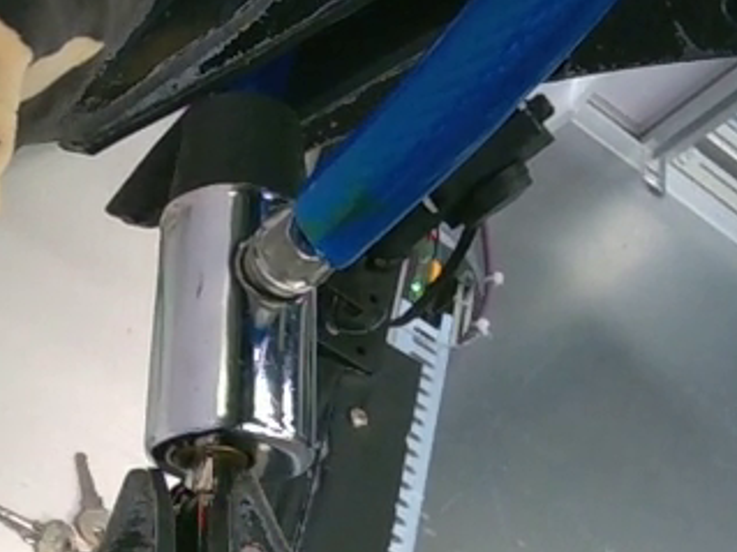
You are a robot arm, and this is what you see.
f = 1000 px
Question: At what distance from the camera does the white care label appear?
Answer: I don't see the white care label anywhere in the frame.

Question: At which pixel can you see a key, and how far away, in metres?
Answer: [211, 467], 0.131 m

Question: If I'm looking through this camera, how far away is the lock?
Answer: 0.137 m.

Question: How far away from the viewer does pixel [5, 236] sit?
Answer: 0.470 m.

